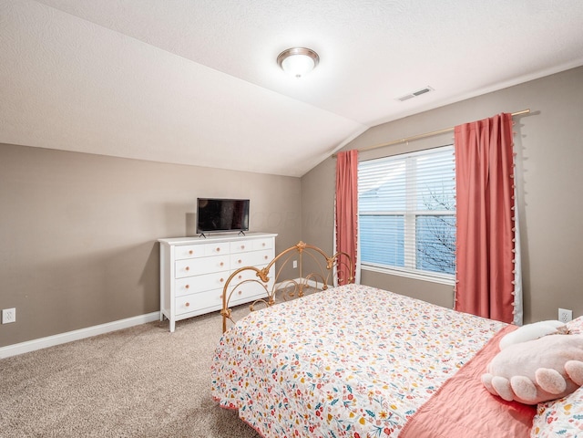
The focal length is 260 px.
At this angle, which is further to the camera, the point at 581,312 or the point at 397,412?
the point at 581,312

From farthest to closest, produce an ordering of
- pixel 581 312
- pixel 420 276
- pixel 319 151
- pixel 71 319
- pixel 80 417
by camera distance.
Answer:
pixel 319 151
pixel 420 276
pixel 71 319
pixel 581 312
pixel 80 417

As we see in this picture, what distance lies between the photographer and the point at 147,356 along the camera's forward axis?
7.80 feet

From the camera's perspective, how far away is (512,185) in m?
2.42

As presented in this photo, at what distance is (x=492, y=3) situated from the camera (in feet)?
4.99

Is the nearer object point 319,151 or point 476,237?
point 476,237

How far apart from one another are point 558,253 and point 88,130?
170 inches

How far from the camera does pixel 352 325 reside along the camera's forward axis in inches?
65.3

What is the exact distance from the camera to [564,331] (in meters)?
1.19

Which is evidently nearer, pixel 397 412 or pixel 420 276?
pixel 397 412

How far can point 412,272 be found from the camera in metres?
3.27

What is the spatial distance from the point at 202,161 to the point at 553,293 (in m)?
3.86

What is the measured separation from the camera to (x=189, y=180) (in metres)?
3.44

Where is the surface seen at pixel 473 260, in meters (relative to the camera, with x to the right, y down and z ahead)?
(1.78, 0.41, 2.60)

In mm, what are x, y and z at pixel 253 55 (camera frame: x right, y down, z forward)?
(-279, -1206, 1952)

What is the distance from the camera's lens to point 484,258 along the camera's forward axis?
2514mm

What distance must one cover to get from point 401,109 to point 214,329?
10.7 feet

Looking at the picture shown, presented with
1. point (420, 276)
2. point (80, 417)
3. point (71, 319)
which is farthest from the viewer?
point (420, 276)

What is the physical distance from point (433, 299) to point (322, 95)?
257 centimetres

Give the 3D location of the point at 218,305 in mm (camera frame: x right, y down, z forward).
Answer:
(-893, 1048, 3223)

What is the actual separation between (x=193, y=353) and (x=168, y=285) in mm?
847

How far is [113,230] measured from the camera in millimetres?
2879

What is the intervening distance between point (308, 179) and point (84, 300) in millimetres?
3404
